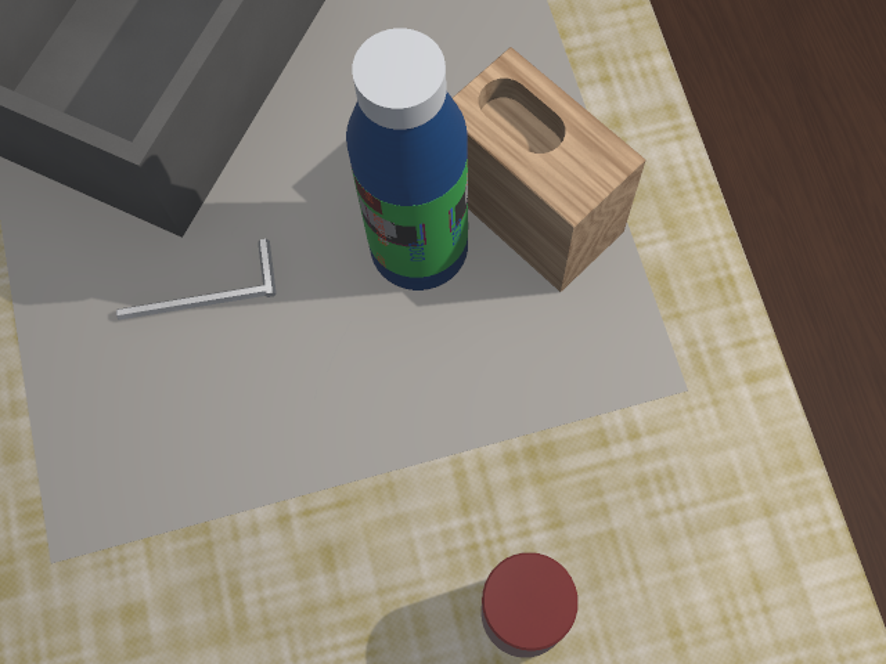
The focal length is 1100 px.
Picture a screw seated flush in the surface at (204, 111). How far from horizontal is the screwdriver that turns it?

about 0 deg

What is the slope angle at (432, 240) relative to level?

about 90 deg

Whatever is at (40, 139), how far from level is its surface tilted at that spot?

about 90 deg

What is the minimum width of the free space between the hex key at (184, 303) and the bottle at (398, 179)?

about 4.3 centimetres

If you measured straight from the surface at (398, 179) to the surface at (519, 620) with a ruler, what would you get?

about 16.0 centimetres

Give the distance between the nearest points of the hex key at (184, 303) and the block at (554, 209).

about 8.1 centimetres

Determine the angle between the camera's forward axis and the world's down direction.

about 20 deg

